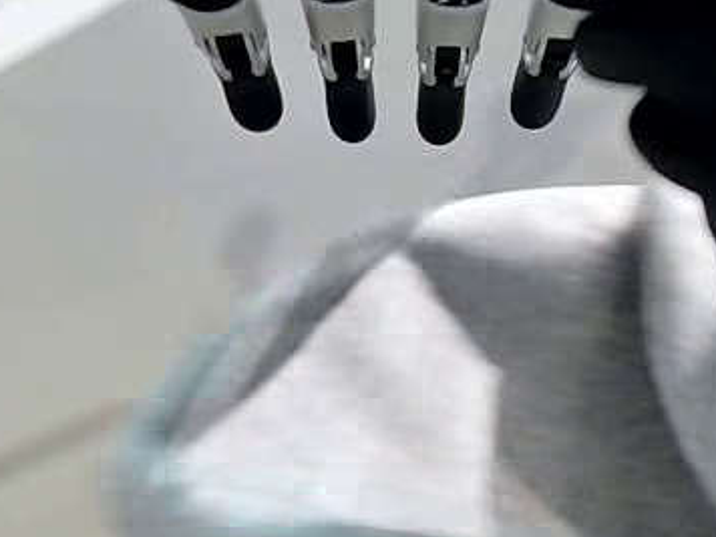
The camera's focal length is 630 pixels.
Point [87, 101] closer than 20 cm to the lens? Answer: no
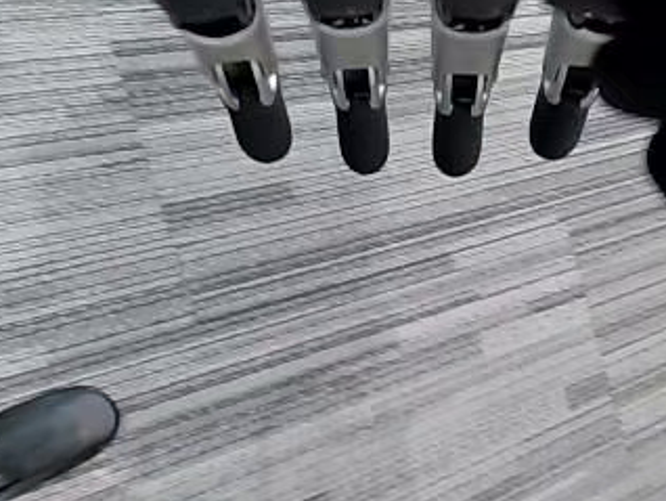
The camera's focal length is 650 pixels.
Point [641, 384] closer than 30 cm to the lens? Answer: no
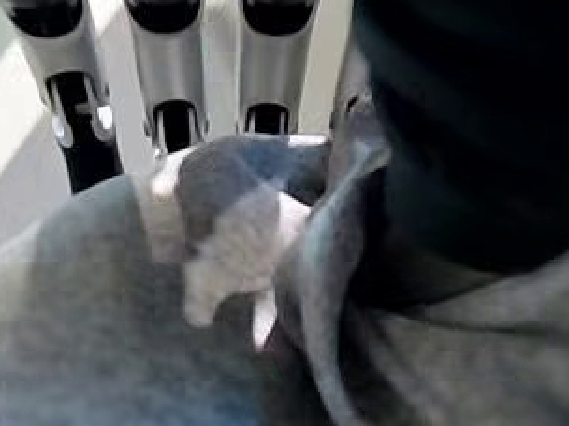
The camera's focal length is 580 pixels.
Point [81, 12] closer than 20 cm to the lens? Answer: yes
